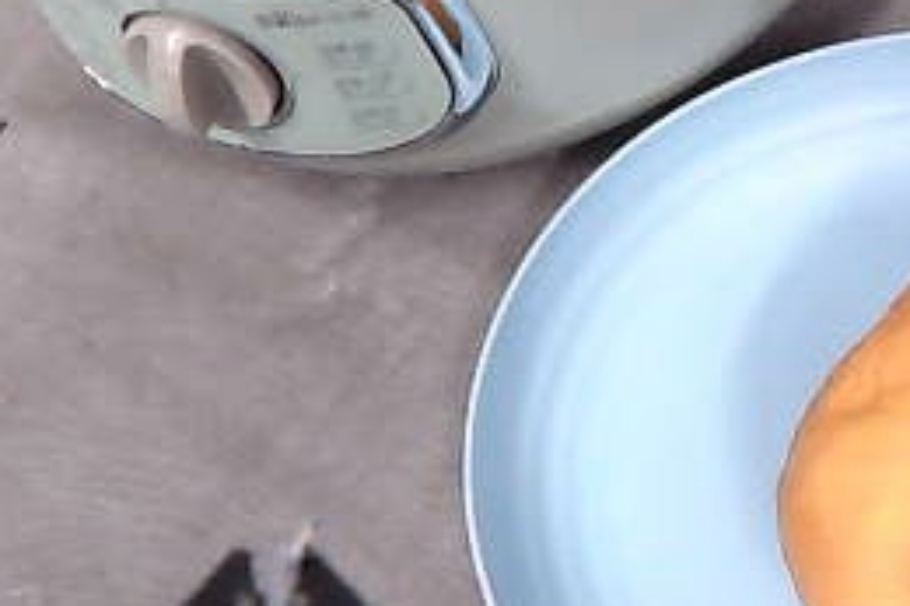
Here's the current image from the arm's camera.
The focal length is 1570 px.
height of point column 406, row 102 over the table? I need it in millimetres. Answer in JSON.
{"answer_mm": 72}
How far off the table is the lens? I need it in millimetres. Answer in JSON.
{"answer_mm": 364}
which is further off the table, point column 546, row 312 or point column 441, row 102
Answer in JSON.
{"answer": "point column 441, row 102"}
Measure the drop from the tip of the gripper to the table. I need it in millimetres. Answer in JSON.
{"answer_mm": 241}
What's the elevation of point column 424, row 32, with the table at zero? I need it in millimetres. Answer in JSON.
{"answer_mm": 92}
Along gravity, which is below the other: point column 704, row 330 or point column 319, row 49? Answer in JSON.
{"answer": "point column 704, row 330"}
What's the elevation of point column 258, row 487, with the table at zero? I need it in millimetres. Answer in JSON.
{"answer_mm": 0}
